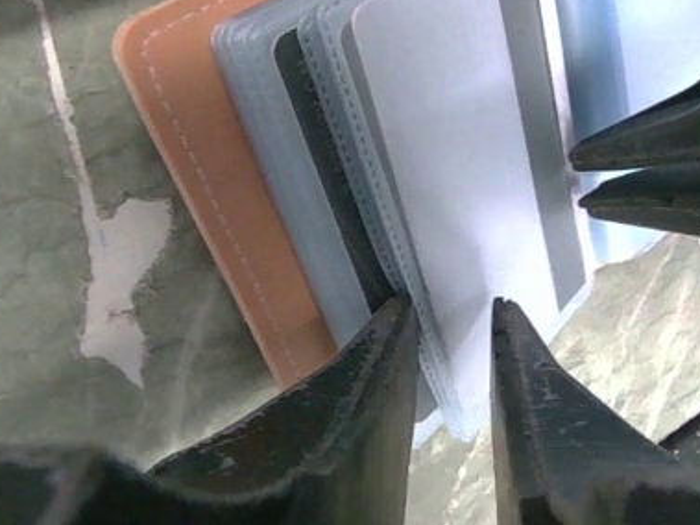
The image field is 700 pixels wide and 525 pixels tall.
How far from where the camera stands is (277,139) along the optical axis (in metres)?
0.135

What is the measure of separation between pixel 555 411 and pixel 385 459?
0.021 m

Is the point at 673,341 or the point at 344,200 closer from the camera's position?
the point at 344,200

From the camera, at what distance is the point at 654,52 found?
183 millimetres

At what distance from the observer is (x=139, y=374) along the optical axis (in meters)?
0.146

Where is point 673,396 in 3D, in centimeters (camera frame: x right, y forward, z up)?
(10.8, 25.5, -4.5)

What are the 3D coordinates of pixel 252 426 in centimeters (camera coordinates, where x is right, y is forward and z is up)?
(-1.0, 9.1, -1.8)

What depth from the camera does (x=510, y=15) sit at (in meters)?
0.151

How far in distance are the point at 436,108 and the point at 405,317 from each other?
40 mm

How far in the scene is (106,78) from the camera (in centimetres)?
12.6

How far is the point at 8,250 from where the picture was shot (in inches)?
5.03

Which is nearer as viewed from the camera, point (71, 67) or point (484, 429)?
point (71, 67)

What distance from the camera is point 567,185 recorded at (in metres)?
0.176

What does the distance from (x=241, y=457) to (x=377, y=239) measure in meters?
0.076

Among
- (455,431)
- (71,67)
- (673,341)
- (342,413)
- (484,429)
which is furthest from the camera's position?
(673,341)

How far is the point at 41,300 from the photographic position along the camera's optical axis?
0.133 meters

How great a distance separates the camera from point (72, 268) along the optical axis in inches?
5.26

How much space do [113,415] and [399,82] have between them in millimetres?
76

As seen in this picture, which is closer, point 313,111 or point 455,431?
point 313,111

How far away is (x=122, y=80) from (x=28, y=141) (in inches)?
0.63

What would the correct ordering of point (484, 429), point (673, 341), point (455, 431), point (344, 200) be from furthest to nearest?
point (673, 341)
point (484, 429)
point (455, 431)
point (344, 200)

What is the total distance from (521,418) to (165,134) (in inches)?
2.95

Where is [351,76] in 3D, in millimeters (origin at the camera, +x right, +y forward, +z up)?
(1, 133, 31)
